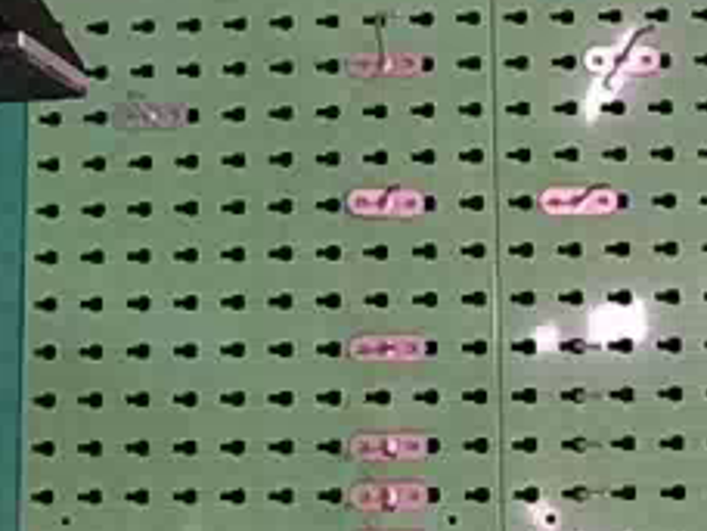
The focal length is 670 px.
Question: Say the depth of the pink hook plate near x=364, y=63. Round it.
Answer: 0.71 meters

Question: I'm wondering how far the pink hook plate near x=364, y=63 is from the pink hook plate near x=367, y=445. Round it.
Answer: 0.40 meters

